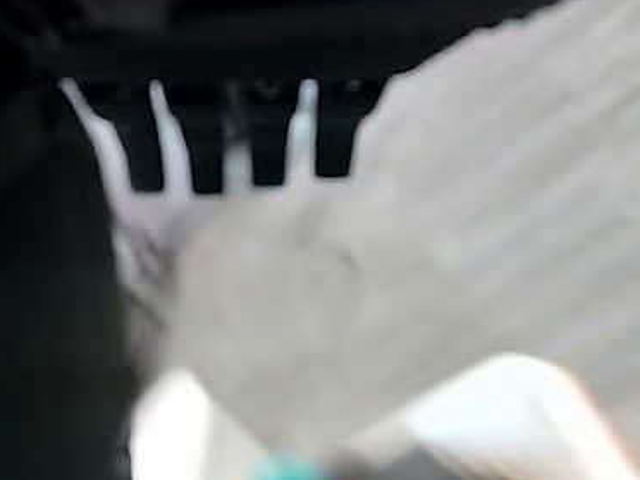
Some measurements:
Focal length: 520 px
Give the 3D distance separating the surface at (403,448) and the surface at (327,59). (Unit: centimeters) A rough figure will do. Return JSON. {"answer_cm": 38}
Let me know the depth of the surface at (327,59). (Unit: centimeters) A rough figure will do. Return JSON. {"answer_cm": 8}
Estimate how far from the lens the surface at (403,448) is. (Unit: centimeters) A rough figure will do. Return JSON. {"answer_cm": 41}
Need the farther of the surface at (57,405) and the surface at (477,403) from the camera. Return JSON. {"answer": "surface at (477,403)"}
